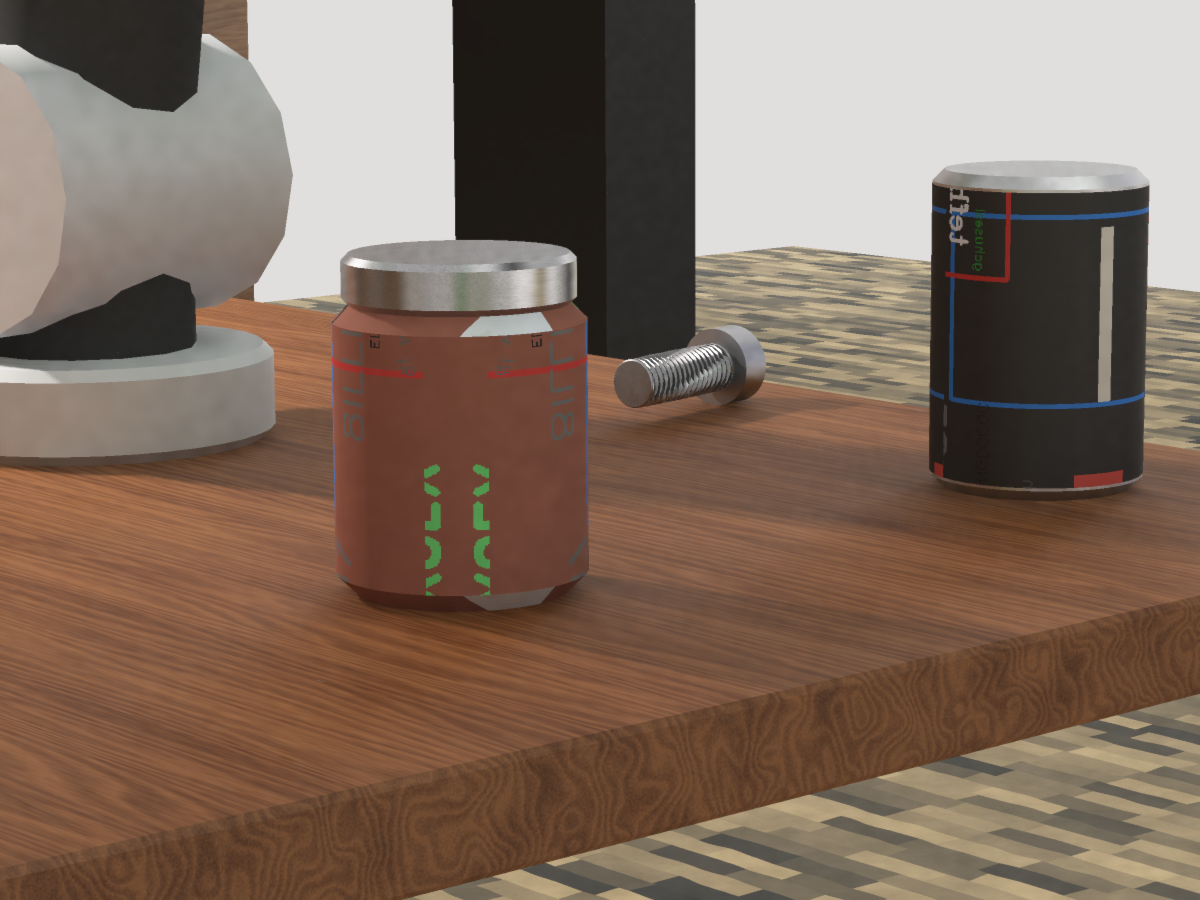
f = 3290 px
Tell me which of the can at pixel (1038, 329) and the jar at pixel (460, 425) sits nearer to the lens.
A: the can B: the jar
B
Can you tell if the bolt at pixel (696, 370) is more than 89 cm away from the camera?
A: No B: Yes
B
Along the viewing direction, how far away is pixel (571, 874)?
A: 404 cm B: 281 cm C: 195 cm D: 581 cm
B
What distance separates pixel (98, 427) from the camera?
A: 272 cm B: 180 cm C: 119 cm
C
Okay, pixel (203, 319) versus pixel (17, 338): which one's closer to the camera?
A: pixel (17, 338) B: pixel (203, 319)
A
depth of pixel (372, 601)
A: 50 cm B: 96 cm C: 186 cm D: 26 cm
B
